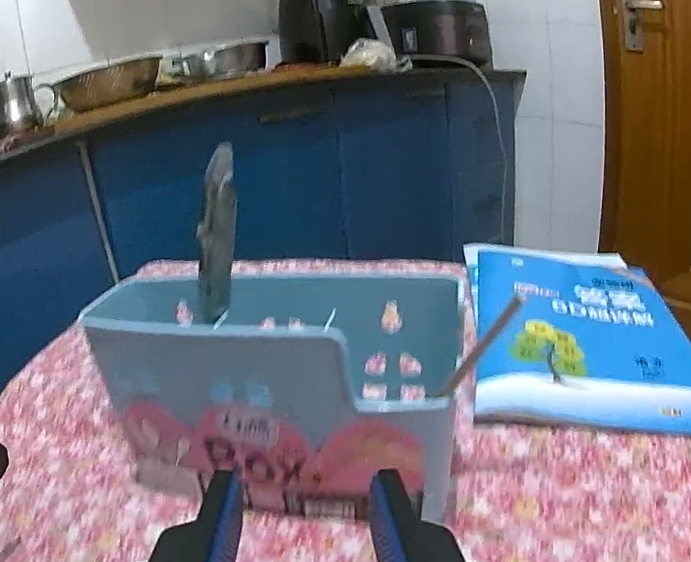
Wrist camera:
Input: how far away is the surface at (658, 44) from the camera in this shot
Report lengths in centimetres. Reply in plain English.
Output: About 96.4 centimeters.
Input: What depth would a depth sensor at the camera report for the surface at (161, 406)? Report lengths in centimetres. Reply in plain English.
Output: The camera is 23.4 centimeters from the surface at (161, 406).
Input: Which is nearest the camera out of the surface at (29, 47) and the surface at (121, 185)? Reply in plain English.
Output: The surface at (121, 185) is nearer the lens.
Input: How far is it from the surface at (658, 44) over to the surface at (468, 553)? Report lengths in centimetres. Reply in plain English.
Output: About 128.9 centimeters.
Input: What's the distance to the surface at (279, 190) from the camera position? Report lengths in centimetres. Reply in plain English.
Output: 86.6 centimeters or so.
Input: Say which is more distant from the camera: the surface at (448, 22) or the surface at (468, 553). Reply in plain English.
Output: The surface at (448, 22) is the more distant one.
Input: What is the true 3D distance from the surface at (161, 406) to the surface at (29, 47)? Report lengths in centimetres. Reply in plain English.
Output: About 108.2 centimeters, straight-line.
